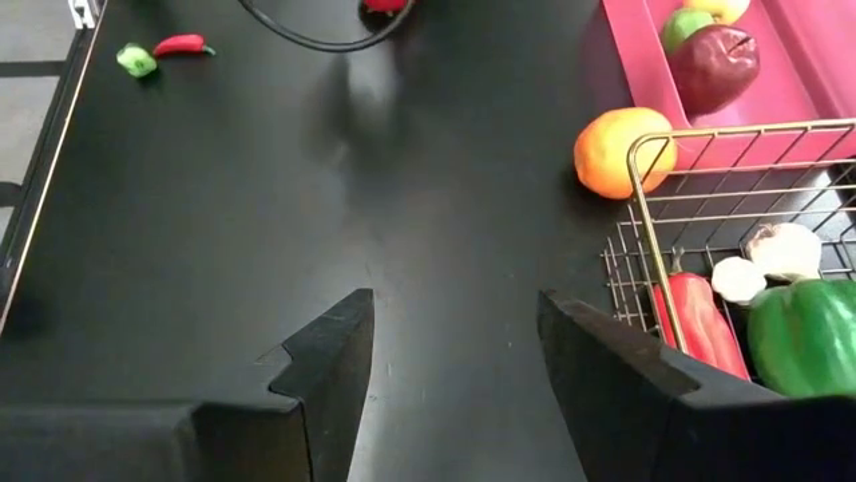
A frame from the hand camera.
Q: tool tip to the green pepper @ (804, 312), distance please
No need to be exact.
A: Around 11 in to the green pepper @ (804, 312).
